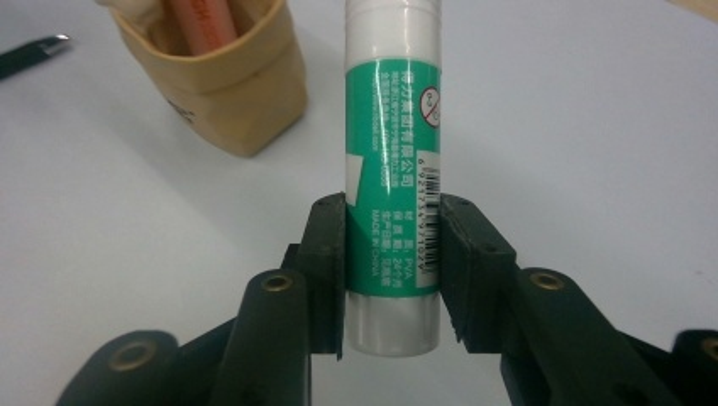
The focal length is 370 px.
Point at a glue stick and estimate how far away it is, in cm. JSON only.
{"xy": [392, 66], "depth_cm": 7.6}
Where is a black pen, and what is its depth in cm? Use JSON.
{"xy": [33, 53], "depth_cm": 22.6}
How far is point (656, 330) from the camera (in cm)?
16.8
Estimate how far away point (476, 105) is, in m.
0.216
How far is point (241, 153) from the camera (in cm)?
19.7
